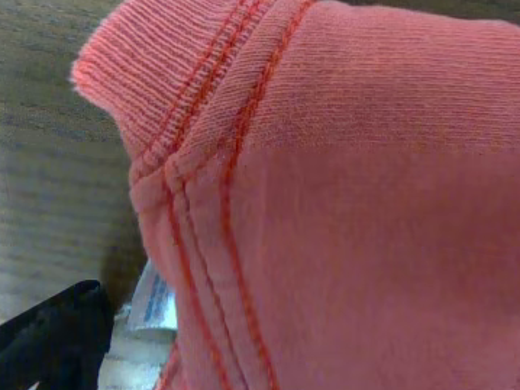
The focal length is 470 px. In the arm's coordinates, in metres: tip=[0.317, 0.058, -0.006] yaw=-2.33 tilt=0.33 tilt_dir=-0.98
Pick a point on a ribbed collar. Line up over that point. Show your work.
Ribbed collar: pixel (178, 58)
Where the gripper would land: (326, 304)
Offset right in the image ≈ -0.028 m
Offset up in the image ≈ 0.048 m
Image right, in the arm's axes = (cos(yaw), sin(yaw)) = (cos(-2.33), sin(-2.33)) = (-0.688, -0.725)
Image up, in the arm's axes = (-sin(yaw), cos(yaw)) = (0.725, -0.688)
Move = offset right × image right + offset up × image up = -0.028 × (-0.688, -0.725) + 0.048 × (0.725, -0.688) = (0.054, -0.013) m
New position = tip + move = (0.317, 0.058) + (0.054, -0.013) = (0.371, 0.045) m
Length of the move = √(0.054² + (-0.013)²) = 0.056 m
Lined up to begin with (within 0.02 m)? 0.056 ≥ 0.02, so no
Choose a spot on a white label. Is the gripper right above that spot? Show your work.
White label: pixel (149, 302)
Where the gripper would land: (326, 304)
Offset right in the image ≈ -0.035 m
Offset up in the image ≈ 0.000 m
Image right, in the arm's axes = (cos(yaw), sin(yaw)) = (cos(-2.33), sin(-2.33)) = (-0.688, -0.725)
Image up, in the arm's axes = (-sin(yaw), cos(yaw)) = (0.725, -0.688)
Move = offset right × image right + offset up × image up = -0.035 × (-0.688, -0.725) + 0.000 × (0.725, -0.688) = (0.024, 0.025) m
New position = tip + move = (0.317, 0.058) + (0.024, 0.025) = (0.341, 0.083) m
Length of the move = √(0.024² + 0.025²) = 0.035 m
Lined up (within 0.02 m)? 0.035 ≥ 0.02, so no
